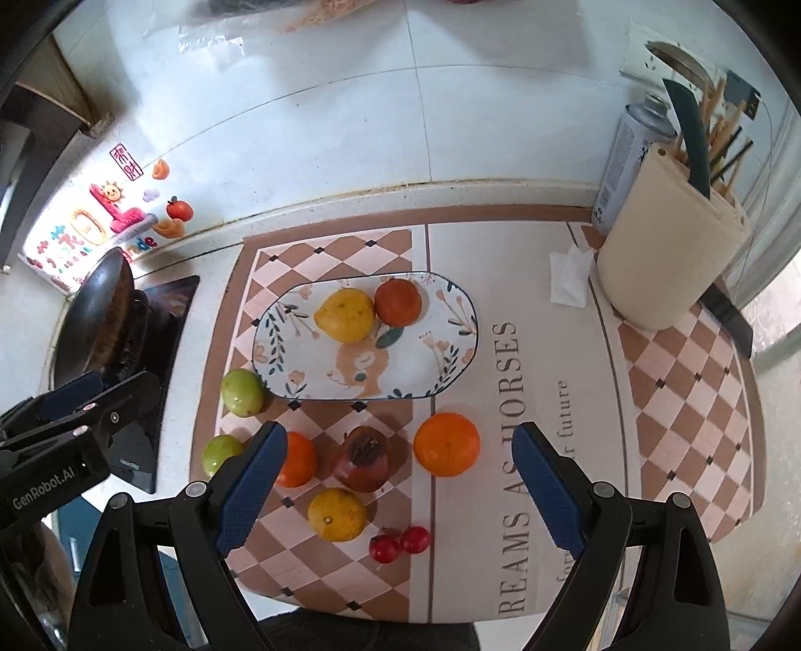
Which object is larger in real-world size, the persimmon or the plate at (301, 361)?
The plate.
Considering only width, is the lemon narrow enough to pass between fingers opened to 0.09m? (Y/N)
Y.
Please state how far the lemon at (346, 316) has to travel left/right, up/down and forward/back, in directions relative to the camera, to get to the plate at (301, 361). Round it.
Left: 0.07m, down: 0.05m, forward: 0.05m.
